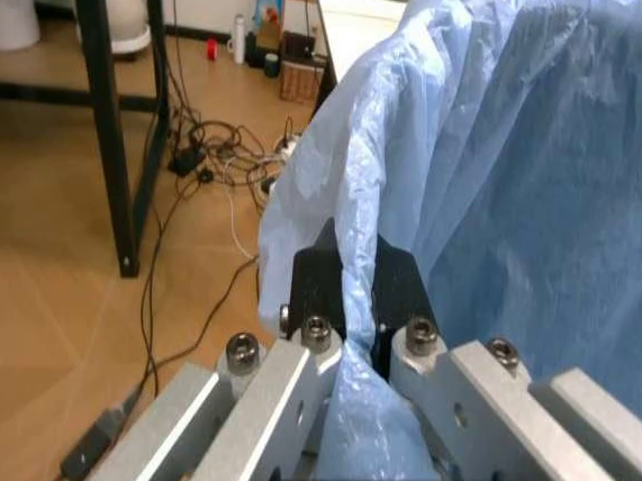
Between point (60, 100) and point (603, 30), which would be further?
point (60, 100)

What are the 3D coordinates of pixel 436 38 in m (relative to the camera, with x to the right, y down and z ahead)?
(0.045, -0.059, 0.142)

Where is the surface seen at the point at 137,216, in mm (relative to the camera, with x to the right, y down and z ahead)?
(-666, -65, 1321)

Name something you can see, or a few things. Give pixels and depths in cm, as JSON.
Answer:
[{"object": "bag", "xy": [522, 183], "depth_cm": 18.7}]

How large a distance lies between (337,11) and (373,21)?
0.222 feet

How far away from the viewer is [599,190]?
17.5 centimetres

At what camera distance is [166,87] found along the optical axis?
5.442ft

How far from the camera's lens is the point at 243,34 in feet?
7.693

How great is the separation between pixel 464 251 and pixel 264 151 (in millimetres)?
1700

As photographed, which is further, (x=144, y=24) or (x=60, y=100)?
(x=144, y=24)

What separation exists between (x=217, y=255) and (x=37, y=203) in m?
0.692

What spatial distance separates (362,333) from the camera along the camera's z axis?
92 mm

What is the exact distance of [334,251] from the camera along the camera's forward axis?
0.368 ft

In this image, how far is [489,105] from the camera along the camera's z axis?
17.4cm

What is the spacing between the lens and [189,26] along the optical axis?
249.0 centimetres

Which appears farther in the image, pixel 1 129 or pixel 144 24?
pixel 144 24

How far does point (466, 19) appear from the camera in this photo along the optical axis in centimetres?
14.8

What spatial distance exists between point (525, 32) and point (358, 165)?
10.8 centimetres
